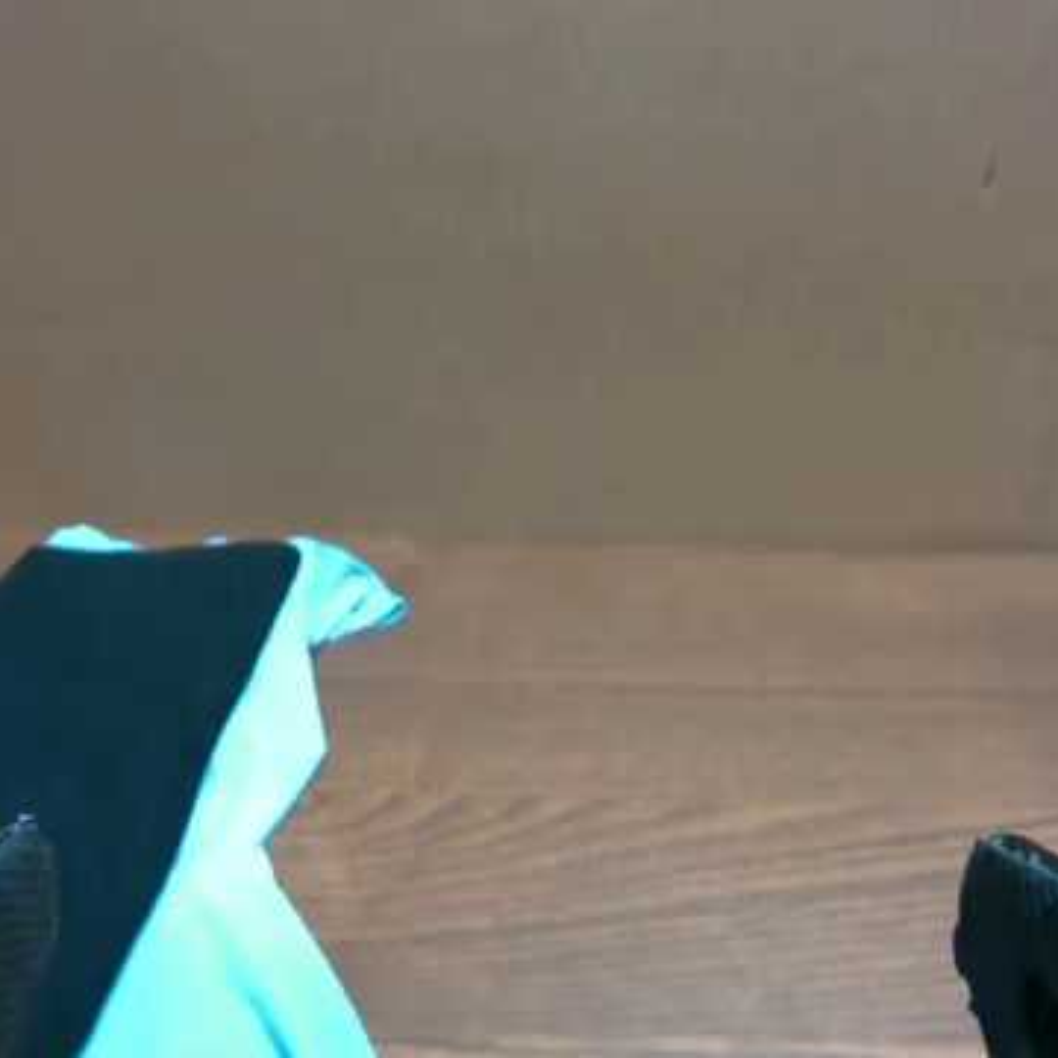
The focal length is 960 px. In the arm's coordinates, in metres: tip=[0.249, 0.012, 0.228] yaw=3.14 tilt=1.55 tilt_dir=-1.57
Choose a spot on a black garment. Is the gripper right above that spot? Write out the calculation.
Black garment: pixel (22, 695)
Spot straight below the gripper: below the image
Gap right in the image ~ -0.224 m
Gap up in the image ~ 0.299 m
Image right, in the arm's axes = (cos(yaw), sin(yaw)) = (cos(3.14), sin(3.14)) = (-1.000, 0.002)
Image up, in the arm's axes = (-sin(yaw), cos(yaw)) = (-0.002, -1.000)
Move = gap right * image right + gap up * image up = -0.224 * (-1.000, 0.002) + 0.299 * (-0.002, -1.000) = (0.223, -0.299) m
Goal = tip + move = (0.249, 0.012) + (0.223, -0.299) = (0.472, -0.287) m
Length of the move = sqrt(0.223**2 + (-0.299)**2) = 0.373 m
Lined up (within 0.02 m)? 0.373 >= 0.02, so no
